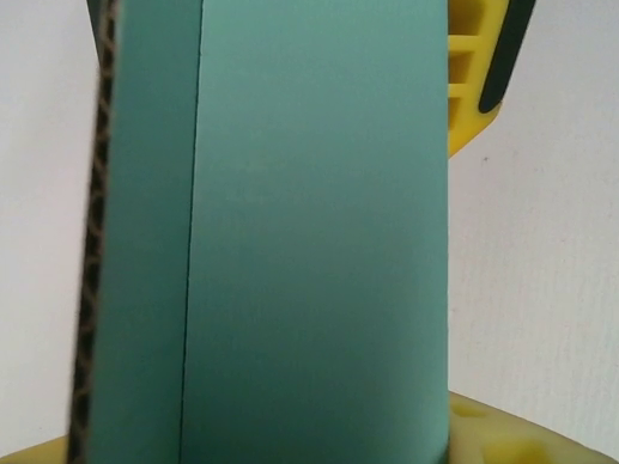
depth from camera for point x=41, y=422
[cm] 29.3cm.
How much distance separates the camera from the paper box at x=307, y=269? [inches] 2.7in.
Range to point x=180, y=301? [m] 0.064m.
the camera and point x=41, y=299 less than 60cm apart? Yes.
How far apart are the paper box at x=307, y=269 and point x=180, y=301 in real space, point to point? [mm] 18mm.
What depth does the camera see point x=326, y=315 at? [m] 0.067m.
